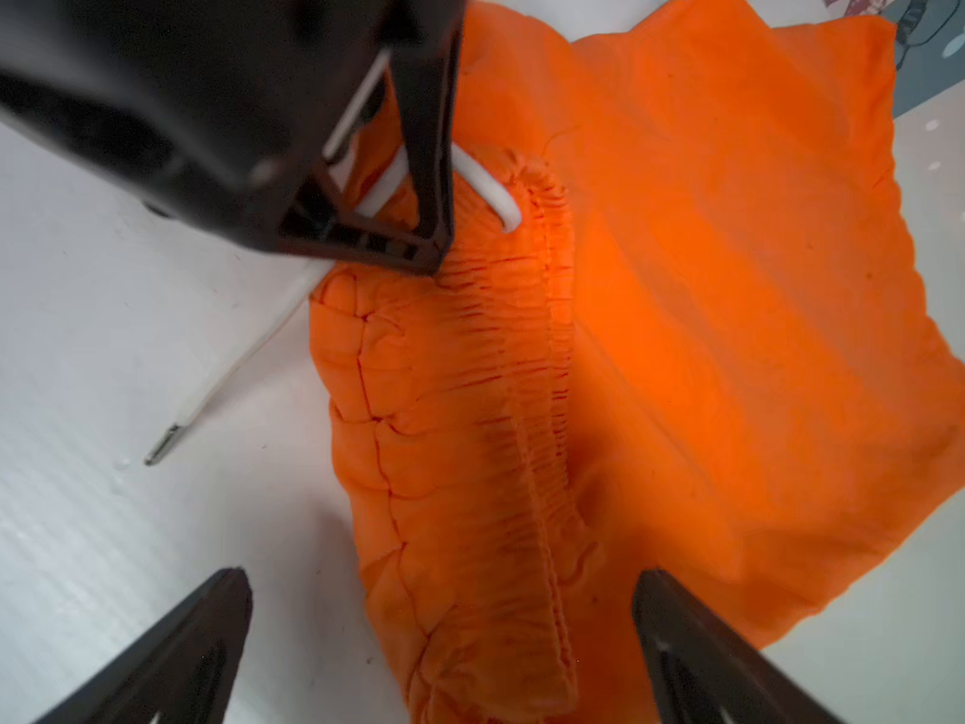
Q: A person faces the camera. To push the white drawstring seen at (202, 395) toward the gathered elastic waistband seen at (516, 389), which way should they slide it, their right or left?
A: left
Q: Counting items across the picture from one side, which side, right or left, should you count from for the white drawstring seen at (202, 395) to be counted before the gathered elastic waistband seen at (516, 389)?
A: left
